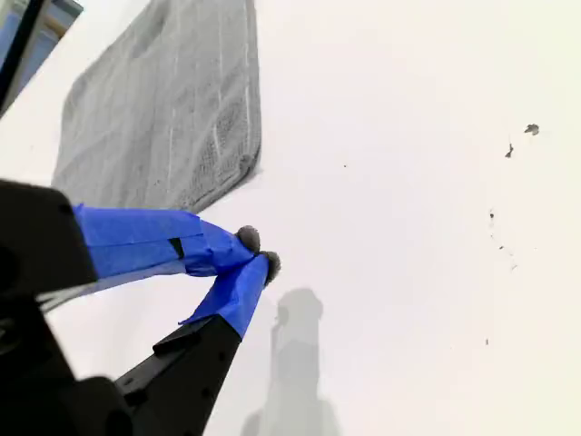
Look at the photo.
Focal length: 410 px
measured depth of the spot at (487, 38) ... 15.3 cm
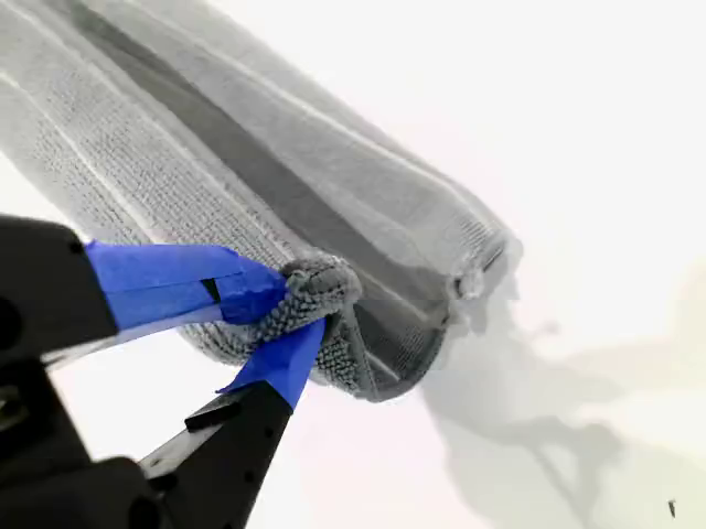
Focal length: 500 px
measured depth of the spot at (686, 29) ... 14.4 cm
